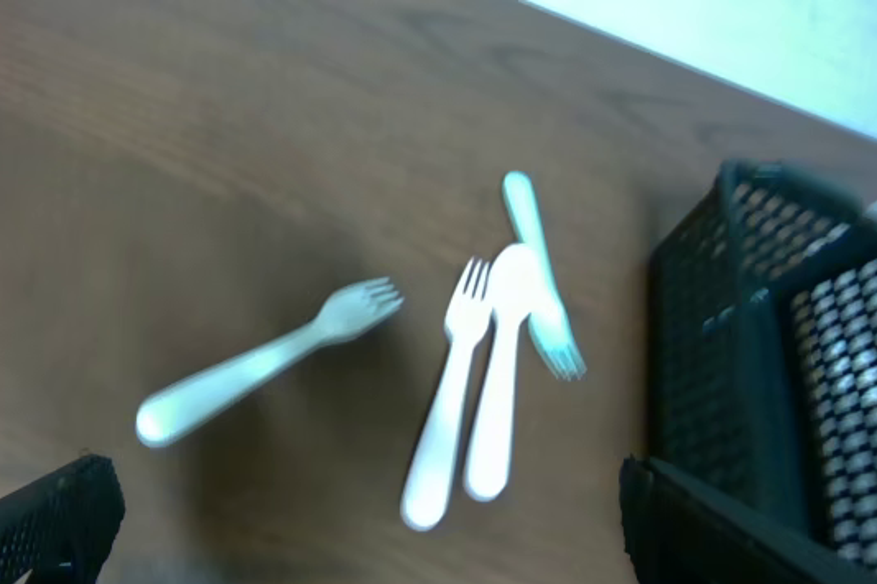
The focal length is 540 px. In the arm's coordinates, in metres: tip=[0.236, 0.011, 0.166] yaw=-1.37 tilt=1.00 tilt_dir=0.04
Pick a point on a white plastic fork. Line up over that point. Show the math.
White plastic fork: at (428, 486)
Spot straight below the gripper: (265, 554)
Offset right in the picture ≈ 0.078 m
Offset up in the picture ≈ 0.034 m
Picture right, in the arm's axes = (cos(yaw), sin(yaw)) = (cos(-1.37), sin(-1.37)) = (0.199, -0.980)
Picture up, in the arm's axes = (-sin(yaw), cos(yaw)) = (0.980, 0.199)
Move = offset right * picture right + offset up * picture up = 0.078 * (0.199, -0.980) + 0.034 * (0.980, 0.199) = (0.049, -0.070) m
Goal = tip + move = (0.236, 0.011) + (0.049, -0.070) = (0.285, -0.059) m
Distance to move = sqrt(0.049^2 + (-0.070)^2) = 0.085 m
Lined up before moving (within 0.02 m)? 0.085 >= 0.02, so no
